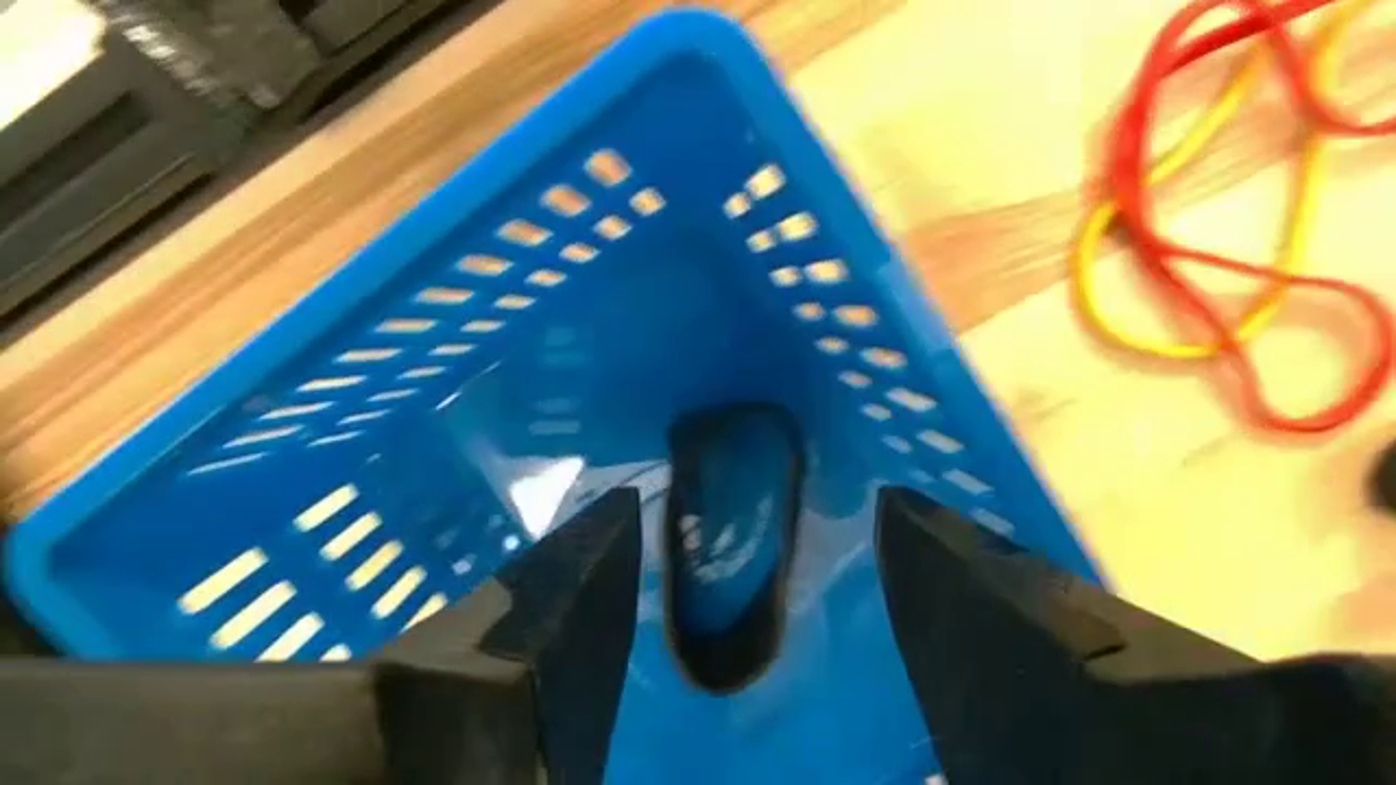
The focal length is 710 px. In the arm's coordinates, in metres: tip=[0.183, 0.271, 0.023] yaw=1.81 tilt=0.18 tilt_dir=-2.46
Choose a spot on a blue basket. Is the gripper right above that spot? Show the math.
Blue basket: at (642, 273)
Going straight down, the gripper lands at: (767, 501)
Offset right in the image ≈ -0.023 m
Offset up in the image ≈ 0.037 m
Image right, in the arm's axes = (cos(yaw), sin(yaw)) = (cos(1.81), sin(1.81)) = (-0.237, 0.972)
Image up, in the arm's axes = (-sin(yaw), cos(yaw)) = (-0.972, -0.237)
Move = offset right · image right + offset up · image up = -0.023 · (-0.237, 0.972) + 0.037 · (-0.972, -0.237) = (-0.031, -0.031) m
Target = tip + move = (0.183, 0.271) + (-0.031, -0.031) = (0.152, 0.240) m
Length of the move = √((-0.031)² + (-0.031)²) = 0.044 m
Lined up (within 0.02 m)? 0.044 ≥ 0.02, so no
